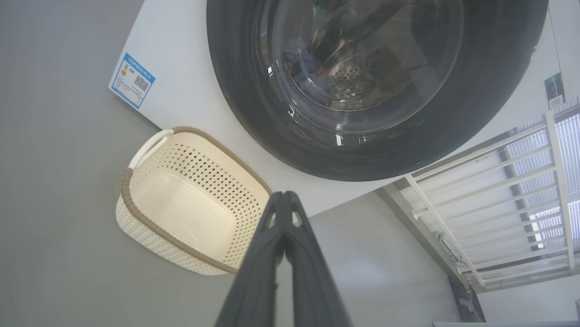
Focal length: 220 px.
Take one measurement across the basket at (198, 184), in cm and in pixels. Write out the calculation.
Actual span: about 23.4 cm
Endpoints: (163, 257), (218, 143)
Apparent span = sqrt((218 - 163)^2 + (257 - 143)^2) = 127 px
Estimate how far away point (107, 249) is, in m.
0.36
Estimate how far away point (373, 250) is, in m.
1.09
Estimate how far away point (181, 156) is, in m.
0.48
